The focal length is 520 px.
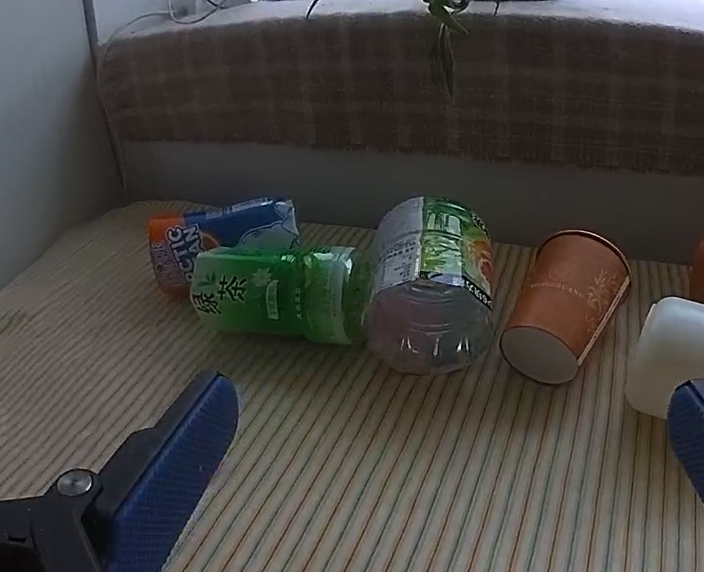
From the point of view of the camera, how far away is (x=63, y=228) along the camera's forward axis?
601 millimetres

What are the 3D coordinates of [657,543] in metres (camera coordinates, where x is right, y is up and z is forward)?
(0.145, -0.137, 0.208)

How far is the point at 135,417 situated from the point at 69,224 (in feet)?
1.29

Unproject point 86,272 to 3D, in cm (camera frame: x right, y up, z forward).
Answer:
(-27.2, 0.6, 48.3)

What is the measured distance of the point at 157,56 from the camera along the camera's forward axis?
21.10 inches

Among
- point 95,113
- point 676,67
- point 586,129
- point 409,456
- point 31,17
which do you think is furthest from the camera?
point 95,113

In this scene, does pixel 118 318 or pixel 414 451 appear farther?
pixel 118 318

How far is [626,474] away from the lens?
0.25 metres

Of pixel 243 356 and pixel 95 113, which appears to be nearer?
pixel 243 356

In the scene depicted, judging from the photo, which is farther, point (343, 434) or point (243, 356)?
point (243, 356)

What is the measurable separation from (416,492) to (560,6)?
0.44 meters

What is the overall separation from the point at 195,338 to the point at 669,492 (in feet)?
1.12

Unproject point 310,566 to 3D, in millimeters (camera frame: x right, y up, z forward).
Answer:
(-26, -141, 235)

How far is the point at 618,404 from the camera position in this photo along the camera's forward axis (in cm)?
28.7

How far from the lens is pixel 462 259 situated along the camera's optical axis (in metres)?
0.31

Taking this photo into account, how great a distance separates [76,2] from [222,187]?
31.9cm

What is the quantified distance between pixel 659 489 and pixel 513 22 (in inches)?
14.42

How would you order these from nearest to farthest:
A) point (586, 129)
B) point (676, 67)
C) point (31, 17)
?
point (676, 67) < point (586, 129) < point (31, 17)

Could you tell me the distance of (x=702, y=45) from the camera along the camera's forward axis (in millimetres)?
319

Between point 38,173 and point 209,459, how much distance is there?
596 mm

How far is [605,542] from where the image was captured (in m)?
0.22

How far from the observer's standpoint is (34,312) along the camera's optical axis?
433 mm

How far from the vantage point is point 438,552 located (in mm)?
233
